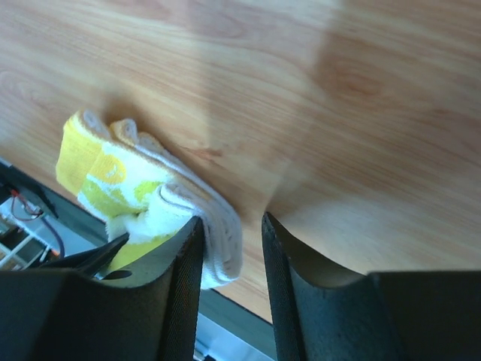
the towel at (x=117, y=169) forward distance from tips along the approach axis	0.9 in
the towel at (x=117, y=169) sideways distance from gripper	Left: 2.5 in
